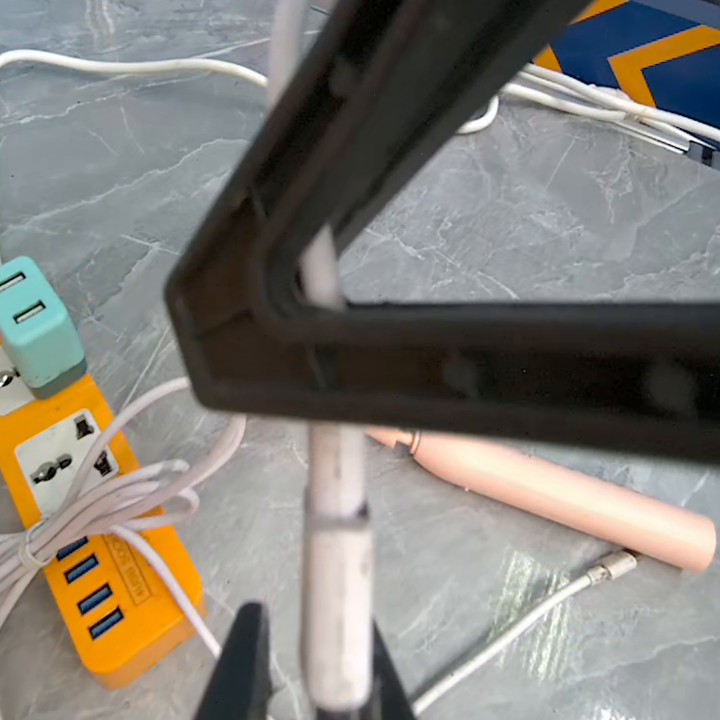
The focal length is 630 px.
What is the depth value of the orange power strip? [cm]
About 24.1 cm

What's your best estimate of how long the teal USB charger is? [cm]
About 5.6 cm

